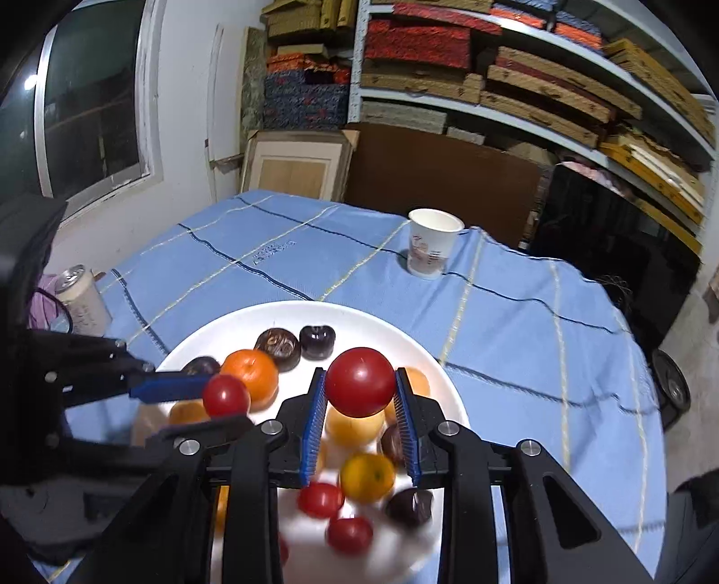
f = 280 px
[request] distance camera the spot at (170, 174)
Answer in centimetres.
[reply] 100.3
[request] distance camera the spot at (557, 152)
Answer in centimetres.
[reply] 85.0
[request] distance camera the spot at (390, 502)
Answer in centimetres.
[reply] 14.3
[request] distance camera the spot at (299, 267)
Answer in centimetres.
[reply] 38.0
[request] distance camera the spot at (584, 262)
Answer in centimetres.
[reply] 86.8
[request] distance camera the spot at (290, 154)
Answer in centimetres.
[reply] 120.3
